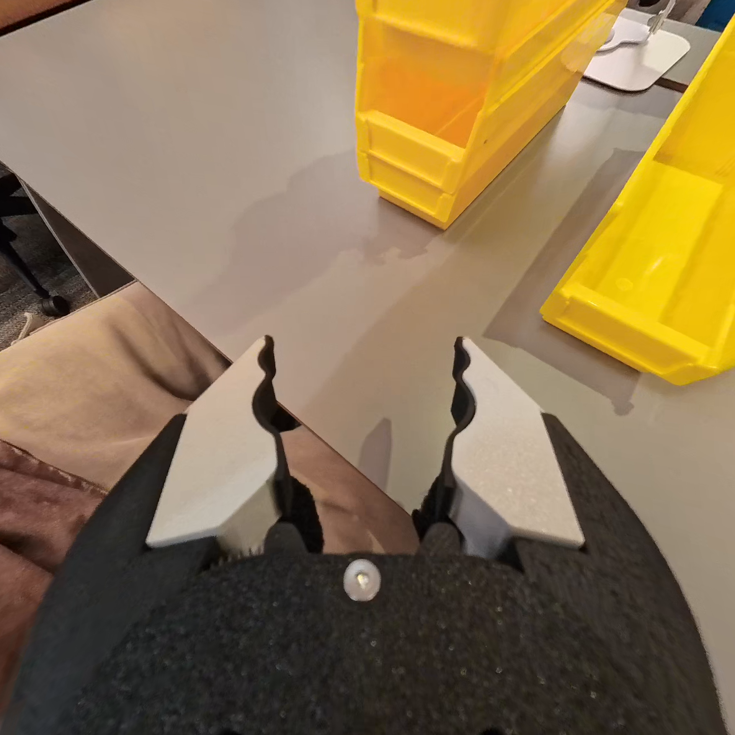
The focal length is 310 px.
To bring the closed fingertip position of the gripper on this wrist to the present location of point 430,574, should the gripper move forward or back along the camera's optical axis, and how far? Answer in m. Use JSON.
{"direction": "back", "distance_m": 0.102}

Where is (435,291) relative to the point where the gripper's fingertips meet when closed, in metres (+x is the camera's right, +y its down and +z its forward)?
(0.059, -0.050, 0.110)

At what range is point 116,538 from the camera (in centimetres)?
5.9

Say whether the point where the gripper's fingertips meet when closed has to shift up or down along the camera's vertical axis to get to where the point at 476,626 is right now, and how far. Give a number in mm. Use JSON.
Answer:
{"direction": "down", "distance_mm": 53}

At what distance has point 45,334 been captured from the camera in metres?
0.297

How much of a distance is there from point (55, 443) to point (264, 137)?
364mm

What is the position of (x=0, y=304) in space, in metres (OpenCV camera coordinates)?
(-1.261, -0.218, 1.059)

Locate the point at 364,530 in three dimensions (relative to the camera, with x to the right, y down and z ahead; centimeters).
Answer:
(-0.2, 11.8, 22.3)

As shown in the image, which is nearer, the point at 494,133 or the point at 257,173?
the point at 494,133

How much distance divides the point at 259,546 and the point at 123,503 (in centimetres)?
3.0

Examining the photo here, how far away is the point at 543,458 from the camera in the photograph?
0.246ft

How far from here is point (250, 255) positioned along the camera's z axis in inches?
11.12

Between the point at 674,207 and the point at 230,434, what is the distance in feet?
1.397

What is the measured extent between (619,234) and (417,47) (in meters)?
0.233

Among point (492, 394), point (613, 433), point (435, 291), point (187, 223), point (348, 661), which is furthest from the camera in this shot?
point (187, 223)

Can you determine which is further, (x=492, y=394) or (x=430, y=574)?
(x=492, y=394)

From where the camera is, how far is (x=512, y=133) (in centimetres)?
26.1

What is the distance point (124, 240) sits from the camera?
0.292 meters

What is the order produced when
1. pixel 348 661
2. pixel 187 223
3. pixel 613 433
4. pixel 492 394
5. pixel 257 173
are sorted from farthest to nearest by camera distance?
pixel 257 173, pixel 187 223, pixel 613 433, pixel 492 394, pixel 348 661

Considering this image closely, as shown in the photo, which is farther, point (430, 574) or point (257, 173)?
point (257, 173)

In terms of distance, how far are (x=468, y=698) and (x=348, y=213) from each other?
0.327 m

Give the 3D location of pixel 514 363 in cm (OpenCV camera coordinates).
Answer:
(11.1, -0.3, 23.4)

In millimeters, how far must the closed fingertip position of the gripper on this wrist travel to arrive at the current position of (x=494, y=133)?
196

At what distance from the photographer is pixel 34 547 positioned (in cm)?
21.1

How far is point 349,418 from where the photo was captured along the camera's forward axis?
220 millimetres

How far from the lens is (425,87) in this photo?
0.808 ft

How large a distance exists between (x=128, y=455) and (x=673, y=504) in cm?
39.6
